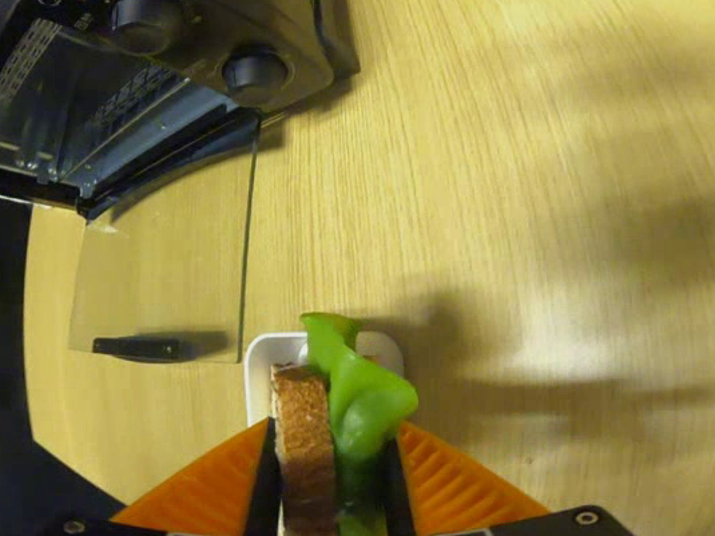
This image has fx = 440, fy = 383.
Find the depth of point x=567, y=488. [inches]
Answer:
6.5 inches
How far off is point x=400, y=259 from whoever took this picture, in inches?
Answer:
8.7 inches
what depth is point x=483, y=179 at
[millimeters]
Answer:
200 millimeters
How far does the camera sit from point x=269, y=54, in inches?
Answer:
7.9 inches
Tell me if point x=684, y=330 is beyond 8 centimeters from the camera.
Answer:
yes
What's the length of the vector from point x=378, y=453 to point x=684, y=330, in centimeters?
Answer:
13.7 centimeters
